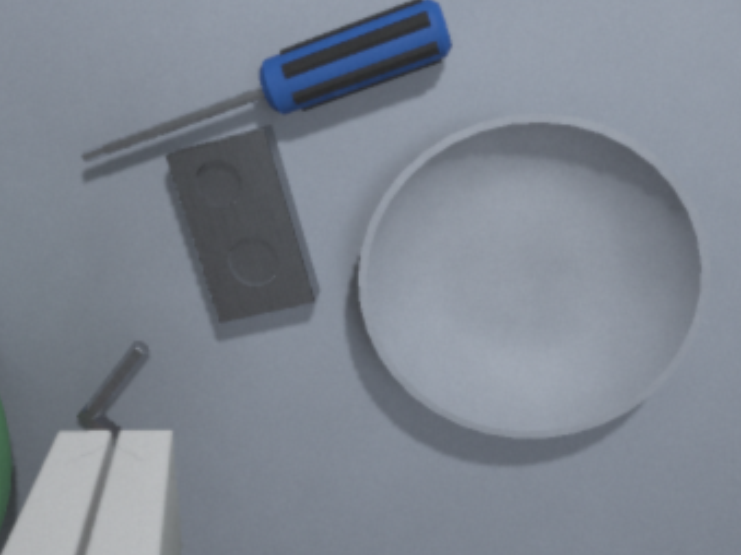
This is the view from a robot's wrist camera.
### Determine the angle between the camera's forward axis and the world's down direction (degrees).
19°.

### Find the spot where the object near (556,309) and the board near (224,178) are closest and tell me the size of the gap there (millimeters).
22 millimetres.

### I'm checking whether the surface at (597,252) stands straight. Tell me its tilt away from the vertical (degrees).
88°.

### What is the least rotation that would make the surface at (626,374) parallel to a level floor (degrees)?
53°.

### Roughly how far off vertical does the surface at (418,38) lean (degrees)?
82°.

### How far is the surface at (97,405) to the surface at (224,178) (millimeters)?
120 millimetres.

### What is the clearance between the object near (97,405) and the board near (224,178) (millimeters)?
40 millimetres.

